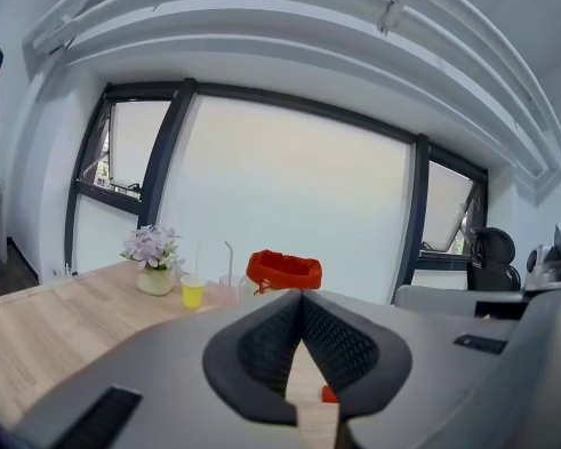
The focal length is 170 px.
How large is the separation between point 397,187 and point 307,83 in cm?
87.9

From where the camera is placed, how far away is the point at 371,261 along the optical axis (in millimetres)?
1018

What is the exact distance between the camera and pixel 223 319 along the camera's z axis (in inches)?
3.05

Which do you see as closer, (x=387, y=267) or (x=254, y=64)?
(x=254, y=64)

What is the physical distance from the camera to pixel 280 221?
993 mm

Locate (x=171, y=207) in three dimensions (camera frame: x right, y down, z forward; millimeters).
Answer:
(-672, -91, 981)

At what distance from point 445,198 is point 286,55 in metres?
1.591

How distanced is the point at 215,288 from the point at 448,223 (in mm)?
1792

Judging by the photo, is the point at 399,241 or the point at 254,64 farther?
the point at 399,241

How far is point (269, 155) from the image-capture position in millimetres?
972

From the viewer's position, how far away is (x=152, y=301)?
408 millimetres

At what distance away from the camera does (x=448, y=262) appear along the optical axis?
97.7 centimetres

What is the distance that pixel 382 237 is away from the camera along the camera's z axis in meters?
1.010

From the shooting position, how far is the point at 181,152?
37.88 inches

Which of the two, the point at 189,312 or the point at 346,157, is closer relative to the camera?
the point at 189,312

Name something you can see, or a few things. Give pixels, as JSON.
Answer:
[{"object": "container", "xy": [283, 270]}]

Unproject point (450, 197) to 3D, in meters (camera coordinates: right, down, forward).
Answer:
(1.474, -0.193, 1.074)

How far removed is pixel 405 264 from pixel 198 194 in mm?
1366
